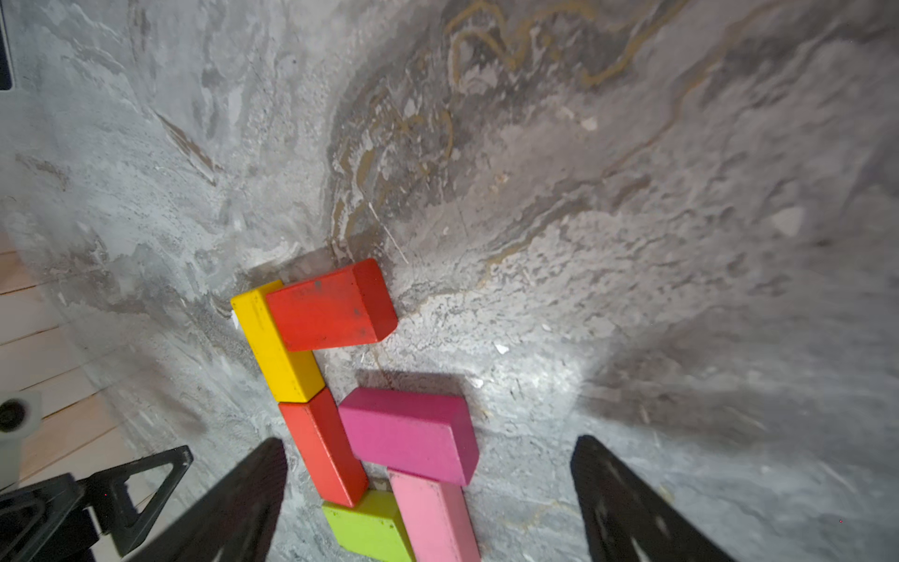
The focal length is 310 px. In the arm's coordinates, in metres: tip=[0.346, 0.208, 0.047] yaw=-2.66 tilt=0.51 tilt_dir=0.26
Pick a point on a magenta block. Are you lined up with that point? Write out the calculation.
Magenta block: at (410, 434)
Where the gripper would land: (477, 385)
Offset right in the image ≈ -0.021 m
Offset up in the image ≈ -0.021 m
Image right, in the arm's axes = (cos(yaw), sin(yaw)) = (cos(-2.66), sin(-2.66)) = (-0.886, -0.463)
Image up, in the arm's axes = (-sin(yaw), cos(yaw)) = (0.463, -0.886)
Move = offset right · image right + offset up · image up = -0.021 · (-0.886, -0.463) + (-0.021) · (0.463, -0.886) = (0.009, 0.028) m
Goal = tip + move = (0.346, 0.208) + (0.009, 0.028) = (0.355, 0.236) m
Distance to move = √(0.009² + 0.028²) = 0.029 m
Lined up (within 0.02 m)? 0.029 ≥ 0.02, so no
